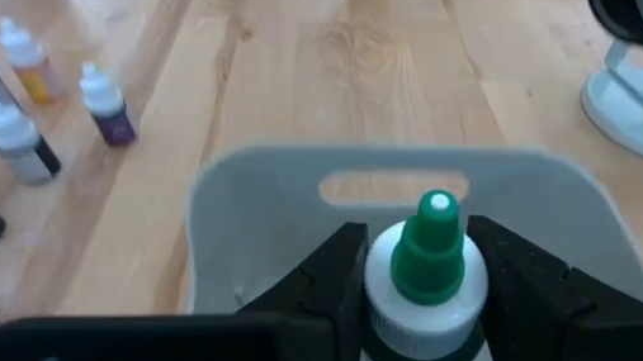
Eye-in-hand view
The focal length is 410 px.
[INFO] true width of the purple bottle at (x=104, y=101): 0.017 meters.
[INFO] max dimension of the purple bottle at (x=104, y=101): 0.049 meters.
